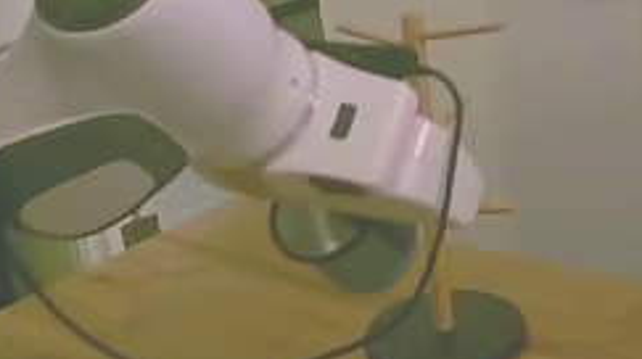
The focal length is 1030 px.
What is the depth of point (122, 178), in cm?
50.8
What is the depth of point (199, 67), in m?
0.49
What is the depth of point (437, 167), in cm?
57.8
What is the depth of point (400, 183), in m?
0.56
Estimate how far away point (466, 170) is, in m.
0.60
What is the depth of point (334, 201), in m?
0.64
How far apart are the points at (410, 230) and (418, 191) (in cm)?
16.6
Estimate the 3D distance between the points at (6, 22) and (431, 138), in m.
0.24
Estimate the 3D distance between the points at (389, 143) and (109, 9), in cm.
16.8
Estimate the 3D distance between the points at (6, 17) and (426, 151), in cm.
23.7
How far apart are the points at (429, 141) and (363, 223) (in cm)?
13.4
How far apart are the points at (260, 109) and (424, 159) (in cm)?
9.9
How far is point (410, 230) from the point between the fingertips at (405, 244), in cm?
2.1
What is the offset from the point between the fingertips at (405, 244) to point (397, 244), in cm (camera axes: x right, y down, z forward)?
-0.6, -0.5, -3.4
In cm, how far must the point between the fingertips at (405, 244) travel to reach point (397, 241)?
3.9
